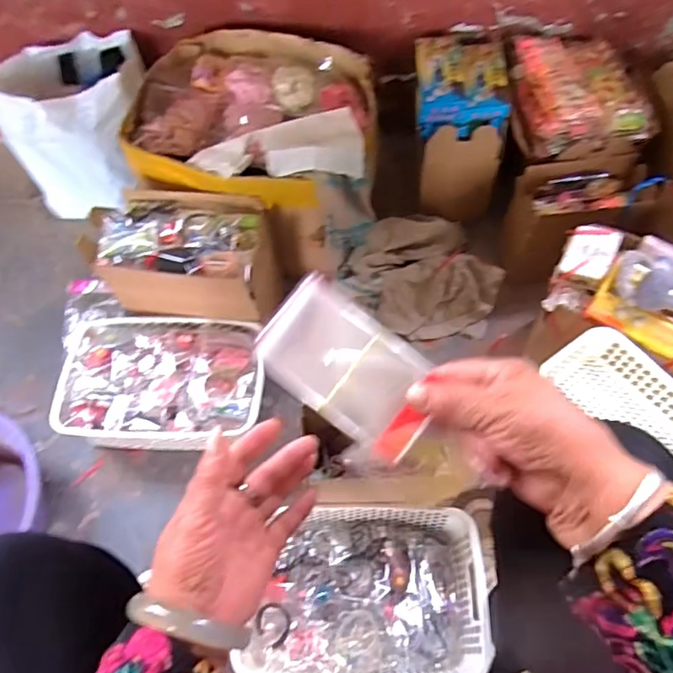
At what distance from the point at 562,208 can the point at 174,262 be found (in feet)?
1.989

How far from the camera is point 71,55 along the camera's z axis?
101.5 cm

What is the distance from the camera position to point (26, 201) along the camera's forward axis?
113.5cm

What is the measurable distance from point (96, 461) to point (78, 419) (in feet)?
0.350

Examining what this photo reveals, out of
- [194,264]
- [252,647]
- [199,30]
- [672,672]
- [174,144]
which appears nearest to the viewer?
[672,672]

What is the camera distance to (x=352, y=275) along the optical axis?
3.090ft

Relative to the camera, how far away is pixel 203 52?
3.165ft

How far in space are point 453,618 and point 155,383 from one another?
1.696 ft

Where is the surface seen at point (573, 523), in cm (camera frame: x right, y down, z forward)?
(13.1, 10.3, 29.8)

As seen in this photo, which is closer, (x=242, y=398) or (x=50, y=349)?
(x=242, y=398)

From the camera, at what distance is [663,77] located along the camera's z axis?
96.9 centimetres

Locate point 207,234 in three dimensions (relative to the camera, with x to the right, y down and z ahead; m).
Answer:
(-0.189, -0.151, 0.797)

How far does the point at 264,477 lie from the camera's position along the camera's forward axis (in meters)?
0.379

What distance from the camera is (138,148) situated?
807 mm

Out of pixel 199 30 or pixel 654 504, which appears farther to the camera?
pixel 199 30

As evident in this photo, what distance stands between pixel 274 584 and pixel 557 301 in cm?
53.0

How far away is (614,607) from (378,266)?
2.335ft

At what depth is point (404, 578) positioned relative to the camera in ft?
2.320

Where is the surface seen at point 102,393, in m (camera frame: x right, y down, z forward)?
(-0.343, 0.083, 0.795)

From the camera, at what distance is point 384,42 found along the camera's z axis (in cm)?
102.0

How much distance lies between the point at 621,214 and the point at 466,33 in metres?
0.454

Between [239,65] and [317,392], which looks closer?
[317,392]

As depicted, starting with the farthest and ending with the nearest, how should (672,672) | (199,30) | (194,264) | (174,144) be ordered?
(199,30)
(174,144)
(194,264)
(672,672)
